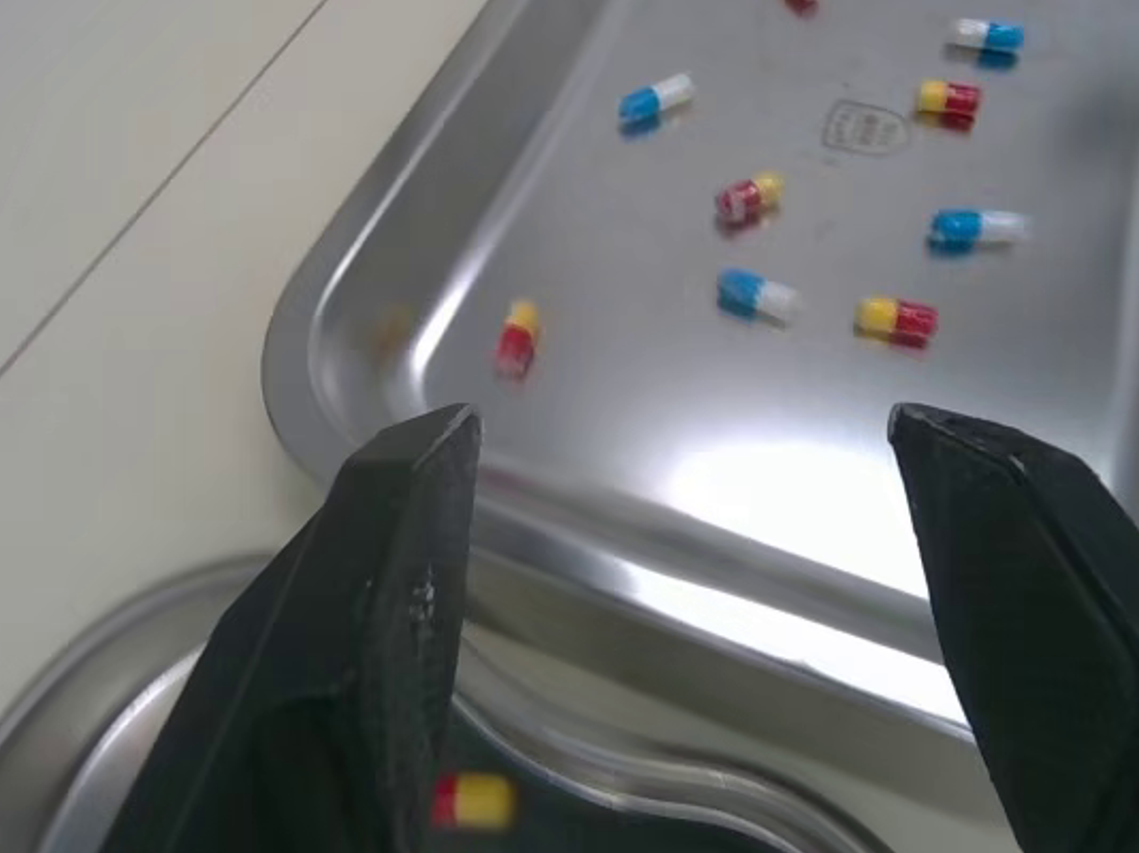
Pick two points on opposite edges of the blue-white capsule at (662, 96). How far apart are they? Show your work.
Actual size ~ 2.3 cm
Edge pixels: (618, 114), (691, 85)
Apparent size = sqrt((691 - 618)**2 + (114 - 85)**2) = 79 px
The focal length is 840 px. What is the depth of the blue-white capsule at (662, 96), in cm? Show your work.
Depth = focal length * actual size / apparent size = 840 * 2.3 / 79 = 24.5 cm
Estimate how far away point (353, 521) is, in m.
0.072
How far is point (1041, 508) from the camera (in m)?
0.071
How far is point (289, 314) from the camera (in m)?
0.176
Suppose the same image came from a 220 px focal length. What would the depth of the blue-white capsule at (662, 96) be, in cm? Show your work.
Depth = focal length * actual size / apparent size = 220 * 2.3 / 79 = 6.4 cm
